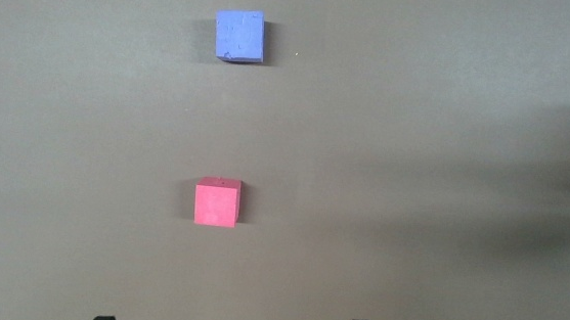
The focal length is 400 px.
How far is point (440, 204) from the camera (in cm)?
61.6
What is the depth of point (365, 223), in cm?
62.8
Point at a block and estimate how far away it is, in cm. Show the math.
Pixel: (240, 29)
Edge pixels: (240, 10), (240, 61)
Size in pixels = 61 - 10 = 51 px
True size ≈ 6.4 cm
Distance = focal length × true size / size in pixels = 400 × 6.4 / 51 = 50.2 cm
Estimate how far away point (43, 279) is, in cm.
67.3
